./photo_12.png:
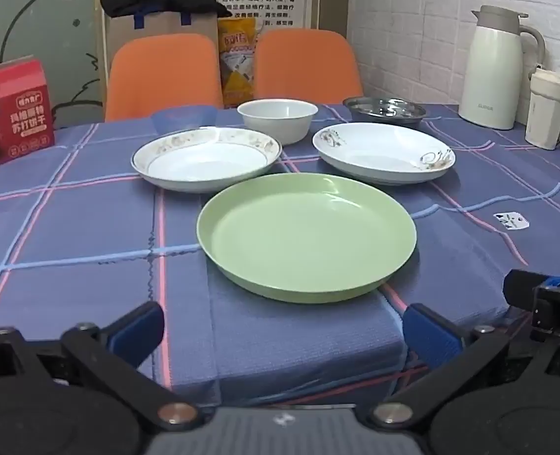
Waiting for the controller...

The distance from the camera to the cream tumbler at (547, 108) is 20 in.
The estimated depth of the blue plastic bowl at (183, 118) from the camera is 19 in.
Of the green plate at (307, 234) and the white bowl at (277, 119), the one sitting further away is the white bowl.
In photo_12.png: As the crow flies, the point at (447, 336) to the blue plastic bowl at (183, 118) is 18 in.
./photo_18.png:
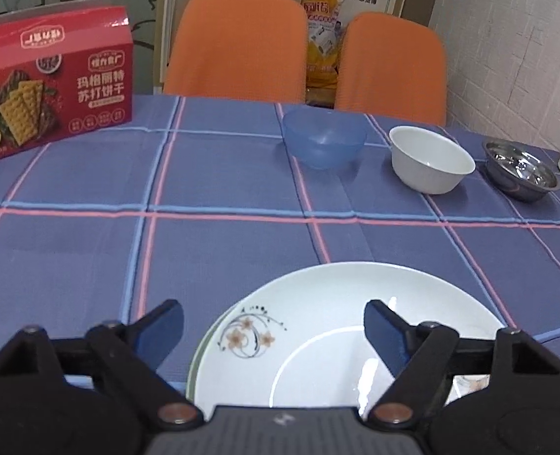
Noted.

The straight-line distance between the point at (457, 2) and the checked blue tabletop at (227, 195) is 51 in.
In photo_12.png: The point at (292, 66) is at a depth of 42 in.
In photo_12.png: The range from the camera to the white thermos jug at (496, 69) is 23 in.
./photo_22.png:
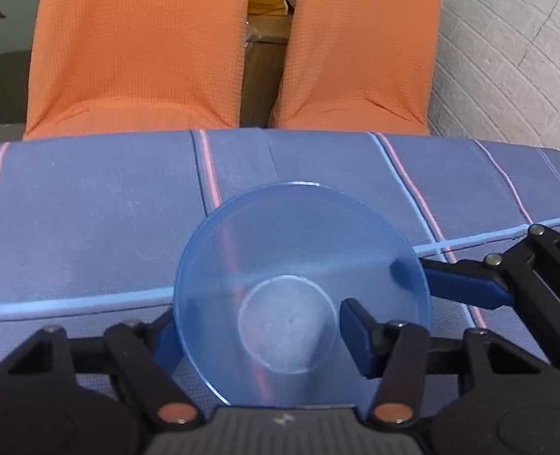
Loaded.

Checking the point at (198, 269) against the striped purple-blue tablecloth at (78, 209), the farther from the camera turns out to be the striped purple-blue tablecloth at (78, 209).
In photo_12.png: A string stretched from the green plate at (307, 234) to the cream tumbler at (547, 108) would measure 22 in.
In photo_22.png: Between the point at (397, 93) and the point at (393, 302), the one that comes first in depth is the point at (393, 302).
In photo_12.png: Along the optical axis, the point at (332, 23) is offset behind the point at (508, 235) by 44 in.
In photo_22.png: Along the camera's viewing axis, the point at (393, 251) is 6 in out.
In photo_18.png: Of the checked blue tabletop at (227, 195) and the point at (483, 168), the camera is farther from the point at (483, 168).
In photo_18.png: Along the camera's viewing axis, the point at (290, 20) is 33 in out.
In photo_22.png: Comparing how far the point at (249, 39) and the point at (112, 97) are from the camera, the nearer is the point at (112, 97).
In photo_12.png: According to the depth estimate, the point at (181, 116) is 19 in from the camera.
